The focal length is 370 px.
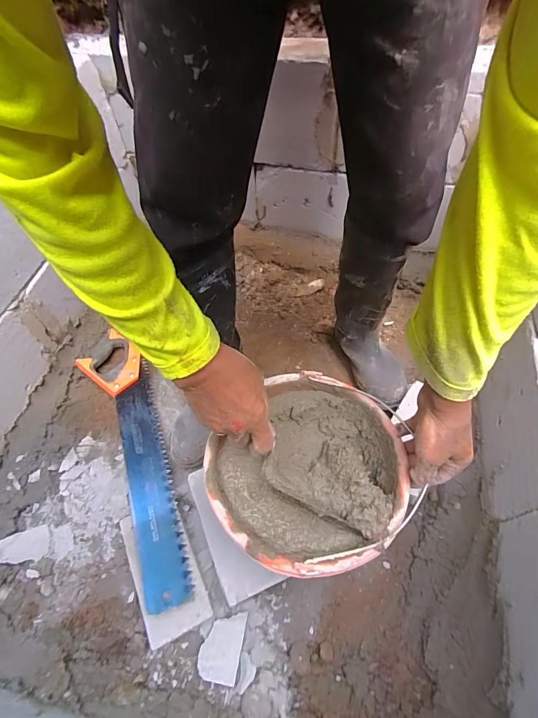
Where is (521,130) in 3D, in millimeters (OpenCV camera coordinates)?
(140, -126, 206)

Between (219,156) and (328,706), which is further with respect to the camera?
(328,706)

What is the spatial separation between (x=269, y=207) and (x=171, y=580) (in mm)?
824

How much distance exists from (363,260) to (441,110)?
0.799ft

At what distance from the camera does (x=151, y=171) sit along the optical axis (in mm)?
421

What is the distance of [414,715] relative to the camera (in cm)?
50.7

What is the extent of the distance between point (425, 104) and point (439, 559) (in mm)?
635

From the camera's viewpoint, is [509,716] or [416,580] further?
[416,580]

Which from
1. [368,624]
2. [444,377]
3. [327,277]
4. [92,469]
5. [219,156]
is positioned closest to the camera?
[444,377]

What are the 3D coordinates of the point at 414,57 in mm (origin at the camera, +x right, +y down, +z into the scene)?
(140, -290, 357)

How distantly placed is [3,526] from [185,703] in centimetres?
41.0

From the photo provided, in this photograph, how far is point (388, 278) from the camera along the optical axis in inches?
24.08

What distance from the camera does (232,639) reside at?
1.813 feet

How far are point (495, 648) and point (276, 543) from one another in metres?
0.343

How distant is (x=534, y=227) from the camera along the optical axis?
23.4cm

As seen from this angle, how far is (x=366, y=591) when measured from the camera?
0.603 metres

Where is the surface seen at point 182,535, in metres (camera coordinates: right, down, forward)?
(-0.144, 0.292, 0.615)

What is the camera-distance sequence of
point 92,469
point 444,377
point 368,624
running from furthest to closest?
point 92,469
point 368,624
point 444,377

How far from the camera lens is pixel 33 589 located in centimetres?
61.6

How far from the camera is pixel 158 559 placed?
0.589 metres

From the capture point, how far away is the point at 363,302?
2.213 ft

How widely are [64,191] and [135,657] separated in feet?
2.118

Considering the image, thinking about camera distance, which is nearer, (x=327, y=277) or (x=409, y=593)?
(x=409, y=593)
